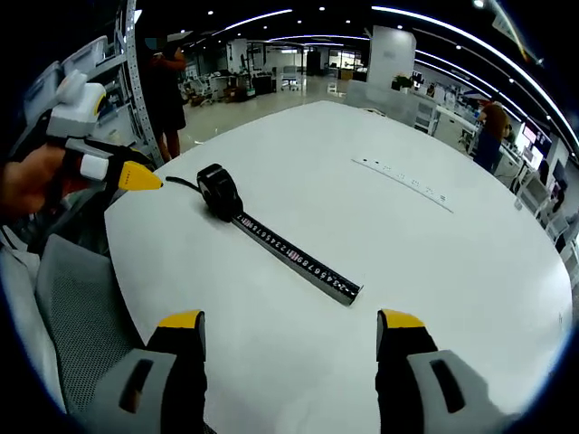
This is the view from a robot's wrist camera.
* **the white bench at pixel (x=452, y=262) depth value:** 25.9 cm
* **pixel (x=339, y=69) camera distance:** 446.9 cm
* **pixel (x=223, y=138) observed depth:** 56.6 cm
* **sensor-to-pixel (x=306, y=172) distance:** 42.1 cm
* **pixel (x=351, y=235) depth (from camera):** 30.3 cm
* **camera depth of pixel (x=353, y=69):** 429.8 cm
